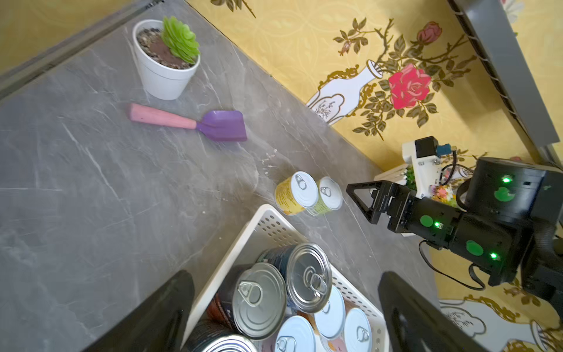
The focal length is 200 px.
The potted succulent at 167,53 is the target. How far do I shift sideways and vertically to align?
A: left: 7.2 in, then up: 4.1 in
B: left: 7.2 in, then down: 4.1 in
C: right: 7.2 in, then up: 4.1 in
D: right: 7.2 in, then down: 4.1 in
Answer:
A
how do i move the hand so it points straight at the pink handle at 141,114, left/right and up/down
A: left: 8.7 in, then up: 0.9 in
B: left: 8.7 in, then down: 0.9 in
C: right: 8.7 in, then down: 0.9 in
D: right: 8.7 in, then up: 0.9 in
Answer:
A
With respect to the gripper, is the basket at 268,231 located on the left or on the right?
A: left
B: right
Answer:
A
How much farther forward along the gripper's axis is the potted succulent at 167,53 than the fingertips?
A: 11.5 in
B: 113.8 in
C: 53.0 in
D: 24.7 in
Answer:
A
How far do the fingertips need to slide left or right to match up with the yellow can at 296,194?
A: right: 1.0 in
B: left: 1.0 in
Answer:
A
find the forward offset of the yellow can at 296,194 from the fingertips along the tool axis
A: 6.1 in
B: 10.5 in
C: 3.6 in
Answer:
B
